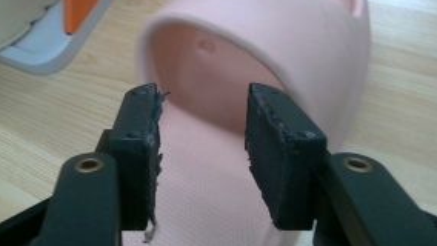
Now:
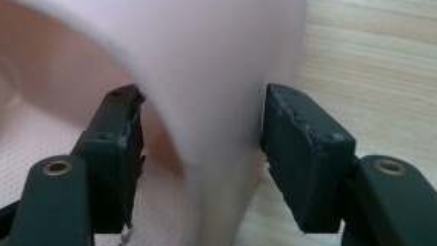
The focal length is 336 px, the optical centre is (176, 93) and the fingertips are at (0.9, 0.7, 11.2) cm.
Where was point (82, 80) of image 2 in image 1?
[197, 88]
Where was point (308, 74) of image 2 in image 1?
[367, 100]
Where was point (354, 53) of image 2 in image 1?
[403, 87]
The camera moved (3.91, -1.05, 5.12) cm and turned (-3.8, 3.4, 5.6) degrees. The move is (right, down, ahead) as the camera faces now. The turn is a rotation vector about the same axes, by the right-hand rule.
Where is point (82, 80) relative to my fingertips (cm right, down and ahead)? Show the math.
In image 1: (197, 88)
Lens distortion: small
Without the rotation = (197, 88) rotated by (3.8, -3.4, -5.6) degrees = (175, 65)
Shift in x = 175 - 82 = 93 px
Pixels from centre = 175 - 176 = -1 px
Depth = (focal length × move right - pixels from centre × move ahead) / shift = (336 × 3.91 - (-1) × 5.12) / 93 = (1313.76 - (-5.12)) / 93 = 1318.88 / 93 = 14.2 cm
Right of the camera = (x - centre x) × depth / focal length = (82 - 176) × 14.2 / 336 = -4.0 cm
Down from the camera = (y - centre y) × depth / focal length = (80 - 93) × 14.2 / 336 = -0.5 cm
Offset = (right, down, depth) - fingertips = (-4.0, -0.5, 14.2) - (0.9, 0.7, 11.2) = (-4.9, -1.2, 3.0) cm
Between the fingers? no
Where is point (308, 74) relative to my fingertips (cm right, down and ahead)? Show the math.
In image 1: (367, 100)
Lens distortion: small
Without the rotation = (367, 100) rotated by (3.8, -3.4, -5.6) degrees = (341, 61)
Shift in x = 341 - 308 = 33 px
Pixels from centre = 341 - 176 = 165 px
Depth = (focal length × move right - pixels from centre × move ahead) / shift = (336 × 3.91 - 165 × 5.12) / 33 = (1313.76 - 844.8) / 33 = 468.96 / 33 = 14.2 cm
Right of the camera = (x - centre x) × depth / focal length = (308 - 176) × 14.2 / 336 = 5.6 cm
Down from the camera = (y - centre y) × depth / focal length = (74 - 93) × 14.2 / 336 = -0.8 cm
Offset = (right, down, depth) - fingertips = (5.6, -0.8, 14.2) - (0.9, 0.7, 11.2) = (4.7, -1.5, 3.0) cm
Between the fingers? no
